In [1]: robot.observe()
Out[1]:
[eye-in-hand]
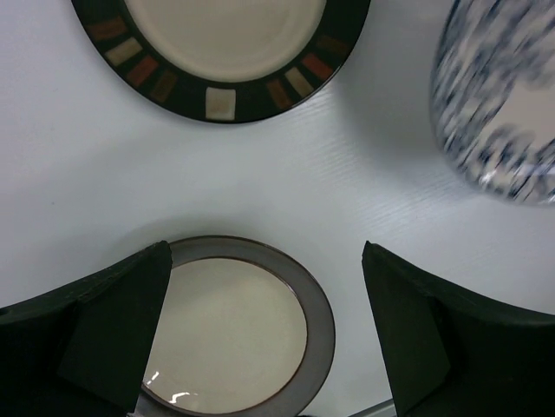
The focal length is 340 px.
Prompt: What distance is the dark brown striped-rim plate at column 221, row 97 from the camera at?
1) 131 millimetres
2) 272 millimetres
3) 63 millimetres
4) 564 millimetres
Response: 2

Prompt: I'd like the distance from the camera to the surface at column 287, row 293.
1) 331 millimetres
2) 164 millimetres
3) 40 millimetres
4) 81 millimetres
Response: 1

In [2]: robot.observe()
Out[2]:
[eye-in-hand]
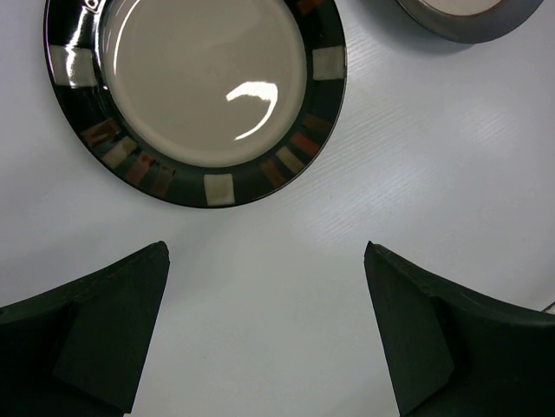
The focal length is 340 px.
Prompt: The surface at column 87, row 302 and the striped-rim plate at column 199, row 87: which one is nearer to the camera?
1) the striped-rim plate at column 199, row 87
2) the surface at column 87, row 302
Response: 2

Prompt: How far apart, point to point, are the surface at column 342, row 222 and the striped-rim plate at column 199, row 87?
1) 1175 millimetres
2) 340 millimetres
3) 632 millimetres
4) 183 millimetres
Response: 4

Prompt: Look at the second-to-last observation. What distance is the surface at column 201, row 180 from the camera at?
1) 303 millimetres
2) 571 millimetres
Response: 1

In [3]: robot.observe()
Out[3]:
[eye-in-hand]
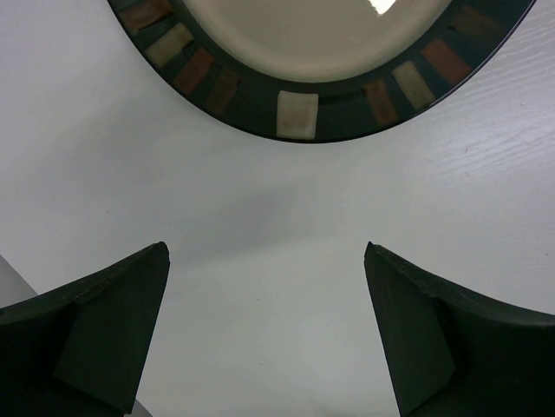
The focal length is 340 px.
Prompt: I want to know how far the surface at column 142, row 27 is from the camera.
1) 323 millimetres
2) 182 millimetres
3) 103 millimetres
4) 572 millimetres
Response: 2

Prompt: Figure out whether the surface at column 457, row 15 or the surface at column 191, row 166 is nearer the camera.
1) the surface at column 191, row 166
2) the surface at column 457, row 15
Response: 2

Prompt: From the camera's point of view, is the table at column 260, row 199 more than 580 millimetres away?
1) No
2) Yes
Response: 1

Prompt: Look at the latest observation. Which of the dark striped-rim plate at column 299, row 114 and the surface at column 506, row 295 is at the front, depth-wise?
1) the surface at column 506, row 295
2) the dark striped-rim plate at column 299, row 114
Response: 2

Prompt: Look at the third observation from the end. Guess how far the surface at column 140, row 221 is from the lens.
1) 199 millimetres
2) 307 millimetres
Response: 2

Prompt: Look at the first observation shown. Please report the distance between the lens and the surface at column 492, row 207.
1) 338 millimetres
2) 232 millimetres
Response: 1

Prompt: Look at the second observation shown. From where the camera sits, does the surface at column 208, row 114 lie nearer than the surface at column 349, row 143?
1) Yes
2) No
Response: 1

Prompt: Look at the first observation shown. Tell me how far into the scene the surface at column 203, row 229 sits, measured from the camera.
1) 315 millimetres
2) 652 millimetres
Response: 1

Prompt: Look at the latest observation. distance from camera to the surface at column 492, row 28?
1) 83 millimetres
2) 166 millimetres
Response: 2

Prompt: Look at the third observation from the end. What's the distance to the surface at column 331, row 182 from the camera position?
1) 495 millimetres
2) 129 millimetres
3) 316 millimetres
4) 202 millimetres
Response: 3

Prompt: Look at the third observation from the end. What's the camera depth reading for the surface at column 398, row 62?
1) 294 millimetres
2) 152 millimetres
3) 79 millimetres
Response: 1

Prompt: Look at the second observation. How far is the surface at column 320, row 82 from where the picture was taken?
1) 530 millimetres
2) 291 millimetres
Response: 2

